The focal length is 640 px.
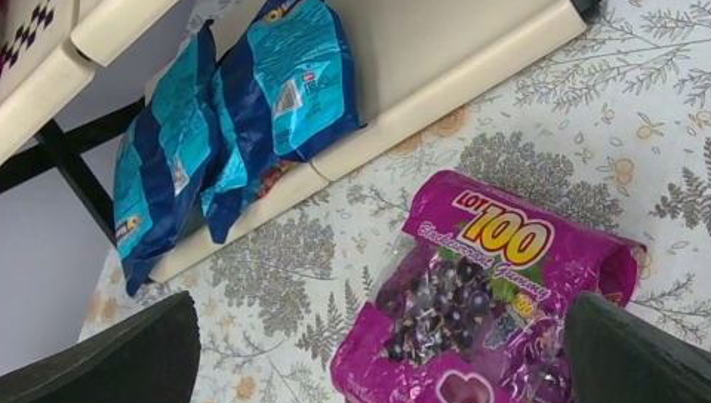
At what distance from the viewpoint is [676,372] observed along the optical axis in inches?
3.60

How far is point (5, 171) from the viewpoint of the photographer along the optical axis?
586 mm

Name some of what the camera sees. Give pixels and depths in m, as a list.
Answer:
- magenta bag [491, 319]: 0.343 m

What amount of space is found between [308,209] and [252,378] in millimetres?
149

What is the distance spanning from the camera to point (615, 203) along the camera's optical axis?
1.254ft

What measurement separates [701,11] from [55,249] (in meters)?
0.68

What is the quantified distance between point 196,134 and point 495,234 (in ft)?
0.97

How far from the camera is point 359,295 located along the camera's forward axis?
0.49m

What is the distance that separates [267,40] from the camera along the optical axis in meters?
0.53

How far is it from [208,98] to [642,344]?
0.50 m

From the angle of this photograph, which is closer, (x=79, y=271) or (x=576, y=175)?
(x=576, y=175)

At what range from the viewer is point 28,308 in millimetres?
723

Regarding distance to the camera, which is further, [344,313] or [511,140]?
[344,313]

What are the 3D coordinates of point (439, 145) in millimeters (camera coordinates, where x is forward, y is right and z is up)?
(481, 63, 41)

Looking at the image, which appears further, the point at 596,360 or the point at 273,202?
the point at 273,202

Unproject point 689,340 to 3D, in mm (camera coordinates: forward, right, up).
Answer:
(333, 180, -75)

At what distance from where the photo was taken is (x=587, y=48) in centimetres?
42.7

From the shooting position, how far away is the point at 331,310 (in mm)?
502
